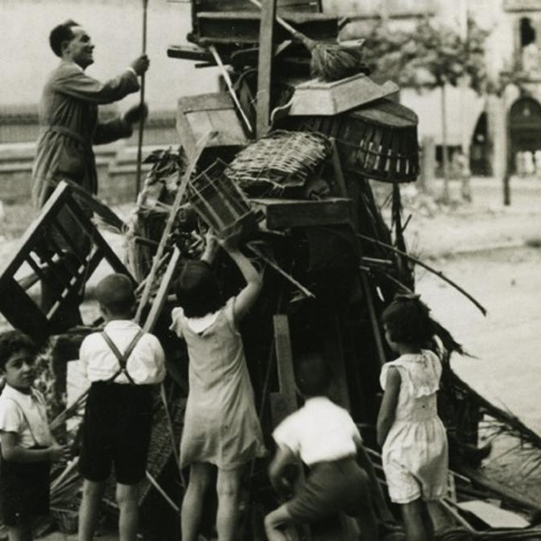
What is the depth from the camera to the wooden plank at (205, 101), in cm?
854.7
